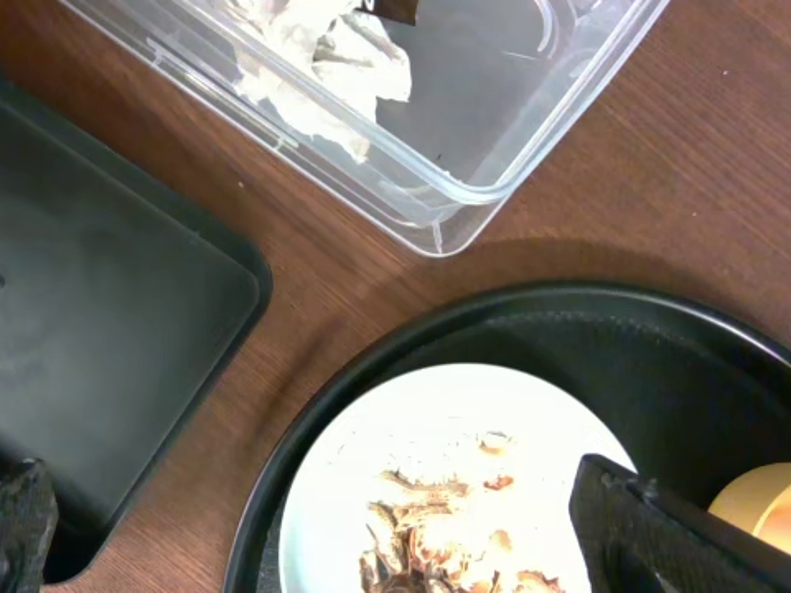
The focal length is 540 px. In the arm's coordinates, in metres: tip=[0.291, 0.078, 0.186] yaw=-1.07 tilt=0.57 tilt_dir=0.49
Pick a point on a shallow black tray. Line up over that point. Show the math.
Shallow black tray: pixel (714, 404)
Spot straight below the gripper: (312, 403)
Offset right in the image ≈ 0.220 m
Offset up in the image ≈ -0.001 m
Image right, in the arm's axes = (cos(yaw), sin(yaw)) = (cos(-1.07), sin(-1.07)) = (0.480, -0.877)
Image up, in the arm's axes = (-sin(yaw), cos(yaw)) = (0.877, 0.480)
Move = offset right × image right + offset up × image up = 0.220 × (0.480, -0.877) + (-0.001) × (0.877, 0.480) = (0.105, -0.193) m
Target = tip + move = (0.291, 0.078) + (0.105, -0.193) = (0.396, -0.115) m
Distance to move = √(0.105² + (-0.193)²) = 0.220 m
Lined up before the move (within 0.02 m)? 0.220 ≥ 0.02, so no
